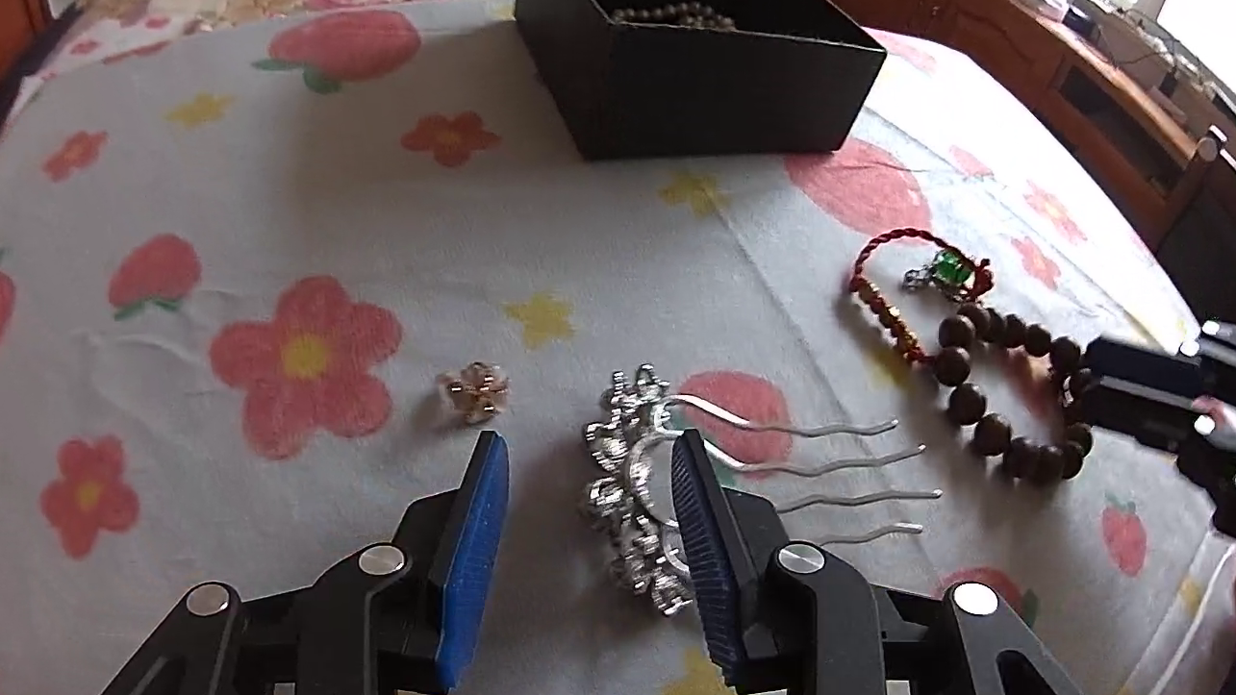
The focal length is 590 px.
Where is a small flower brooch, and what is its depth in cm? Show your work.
Location: (475, 392)
Edges: (448, 405), (508, 380)
Span in the image = √((508 - 448)² + (405 - 380)²) = 65 px
True span ≈ 1.7 cm
Distance from the camera = focal length × true span / span in the image = 590 × 1.7 / 65 = 15.4 cm
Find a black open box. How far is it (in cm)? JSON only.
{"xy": [690, 51], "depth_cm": 18.5}
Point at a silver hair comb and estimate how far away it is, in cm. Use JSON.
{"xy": [642, 512], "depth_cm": 12.8}
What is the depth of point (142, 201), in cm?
16.9
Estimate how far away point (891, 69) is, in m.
0.338
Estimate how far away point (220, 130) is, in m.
0.199
